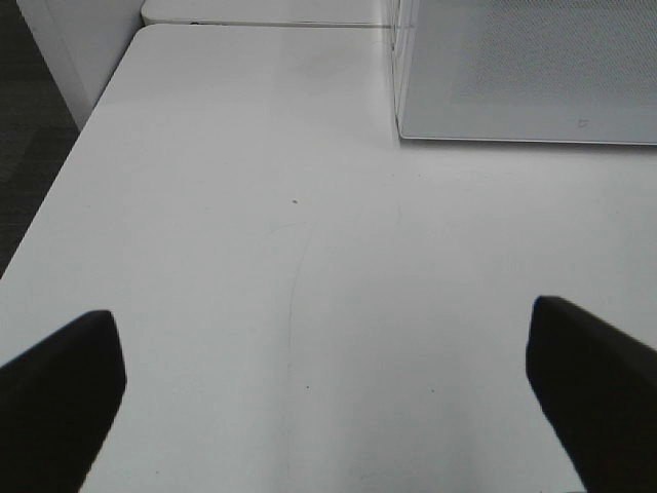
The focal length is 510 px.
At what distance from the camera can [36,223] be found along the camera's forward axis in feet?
1.580

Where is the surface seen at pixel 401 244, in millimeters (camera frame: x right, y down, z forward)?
(69, 19, 461)

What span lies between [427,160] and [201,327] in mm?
283

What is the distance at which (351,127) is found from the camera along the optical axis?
22.39 inches

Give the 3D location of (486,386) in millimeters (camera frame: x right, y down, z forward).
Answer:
(117, 120, 375)

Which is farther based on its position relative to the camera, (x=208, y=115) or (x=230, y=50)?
(x=230, y=50)

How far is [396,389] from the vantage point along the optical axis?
14.71 inches

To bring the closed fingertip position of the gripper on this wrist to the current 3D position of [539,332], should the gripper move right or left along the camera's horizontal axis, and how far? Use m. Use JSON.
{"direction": "right", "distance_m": 0.049}

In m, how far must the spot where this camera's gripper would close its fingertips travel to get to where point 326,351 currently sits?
0.281

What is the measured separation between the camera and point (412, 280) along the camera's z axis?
1.430ft

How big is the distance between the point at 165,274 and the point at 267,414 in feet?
0.510

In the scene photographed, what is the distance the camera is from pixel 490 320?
410 millimetres

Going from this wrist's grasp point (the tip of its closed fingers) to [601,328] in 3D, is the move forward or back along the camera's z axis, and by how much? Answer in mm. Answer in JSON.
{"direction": "back", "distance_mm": 20}

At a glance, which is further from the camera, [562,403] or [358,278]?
[358,278]

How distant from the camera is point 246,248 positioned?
18.12 inches

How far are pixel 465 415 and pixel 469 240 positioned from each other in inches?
6.32

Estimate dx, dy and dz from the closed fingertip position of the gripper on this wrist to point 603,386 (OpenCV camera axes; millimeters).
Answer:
(51, -2, -27)

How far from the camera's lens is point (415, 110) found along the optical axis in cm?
49.8

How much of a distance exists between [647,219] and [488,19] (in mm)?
239

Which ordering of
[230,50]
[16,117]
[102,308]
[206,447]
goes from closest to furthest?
[206,447] < [102,308] < [230,50] < [16,117]

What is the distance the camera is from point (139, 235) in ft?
1.545

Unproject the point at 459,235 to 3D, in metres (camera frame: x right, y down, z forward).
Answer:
(0.122, 0.011, 0.467)

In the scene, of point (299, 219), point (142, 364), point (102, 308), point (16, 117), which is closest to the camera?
point (142, 364)

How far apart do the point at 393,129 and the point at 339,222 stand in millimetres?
148

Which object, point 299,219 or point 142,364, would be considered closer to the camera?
point 142,364

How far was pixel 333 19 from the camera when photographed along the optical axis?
2.366 ft

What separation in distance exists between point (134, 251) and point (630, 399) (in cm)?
43.5
